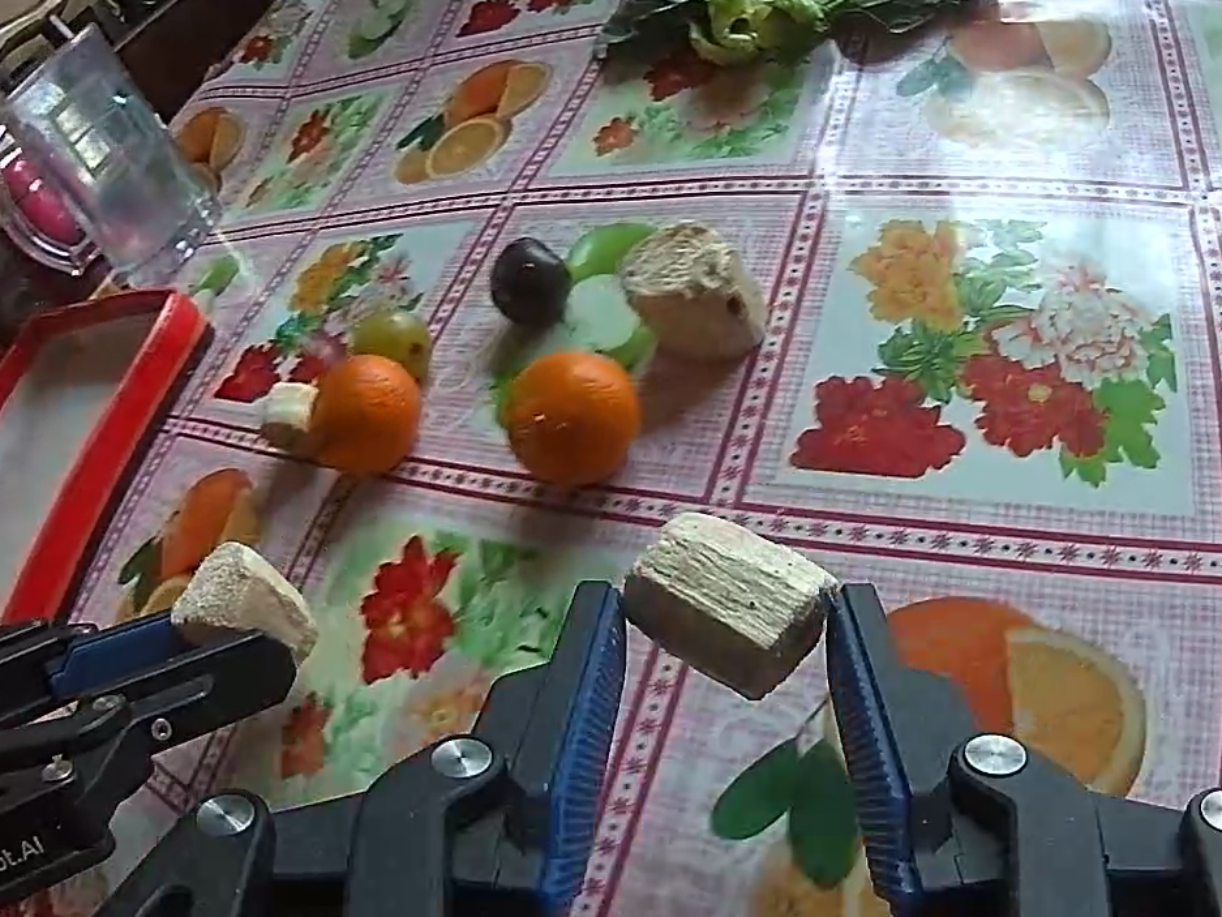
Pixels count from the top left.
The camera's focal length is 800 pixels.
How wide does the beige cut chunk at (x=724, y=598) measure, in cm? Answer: Approx. 2.8 centimeters.
